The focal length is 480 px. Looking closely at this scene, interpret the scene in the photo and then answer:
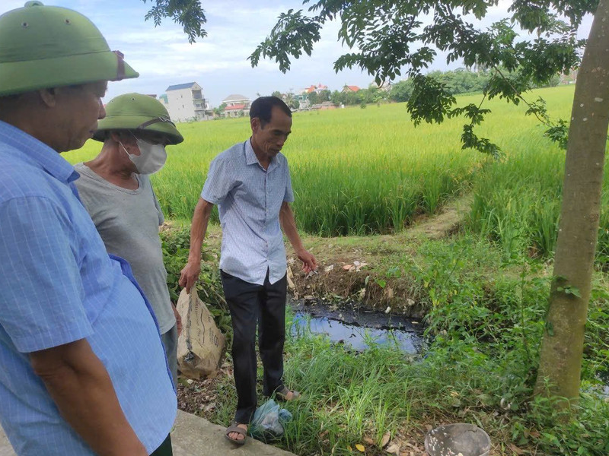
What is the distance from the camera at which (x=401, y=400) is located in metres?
2.48

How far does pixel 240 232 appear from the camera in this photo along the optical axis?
240 centimetres

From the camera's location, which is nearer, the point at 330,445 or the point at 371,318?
the point at 330,445

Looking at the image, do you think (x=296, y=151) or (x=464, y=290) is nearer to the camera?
(x=464, y=290)

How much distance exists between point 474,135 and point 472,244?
1802 mm

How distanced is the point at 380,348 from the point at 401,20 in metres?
2.03

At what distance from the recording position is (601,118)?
70.7 inches

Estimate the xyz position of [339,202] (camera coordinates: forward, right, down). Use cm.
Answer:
(597, 44, -32)

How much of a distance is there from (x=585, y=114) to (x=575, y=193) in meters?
0.31

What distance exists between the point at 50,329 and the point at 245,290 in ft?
5.10

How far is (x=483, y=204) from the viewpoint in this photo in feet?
17.1

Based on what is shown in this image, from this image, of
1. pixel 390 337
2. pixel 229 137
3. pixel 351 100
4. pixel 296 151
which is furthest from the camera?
pixel 351 100

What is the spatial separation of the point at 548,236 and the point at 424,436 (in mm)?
2810

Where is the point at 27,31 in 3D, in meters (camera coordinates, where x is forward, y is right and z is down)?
(0.91, -0.53, -0.37)

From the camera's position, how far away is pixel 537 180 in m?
5.73

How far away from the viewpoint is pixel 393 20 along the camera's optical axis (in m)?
2.59

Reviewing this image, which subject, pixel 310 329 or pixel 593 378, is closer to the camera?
pixel 593 378

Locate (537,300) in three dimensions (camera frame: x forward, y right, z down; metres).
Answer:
(2.50, 1.23, 0.38)

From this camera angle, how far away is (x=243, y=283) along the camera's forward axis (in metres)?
2.36

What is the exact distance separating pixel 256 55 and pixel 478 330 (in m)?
2.67

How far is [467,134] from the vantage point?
2946 mm

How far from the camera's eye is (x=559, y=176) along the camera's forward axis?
565 cm

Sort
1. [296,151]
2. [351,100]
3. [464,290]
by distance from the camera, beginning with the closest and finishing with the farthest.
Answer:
[464,290] < [296,151] < [351,100]
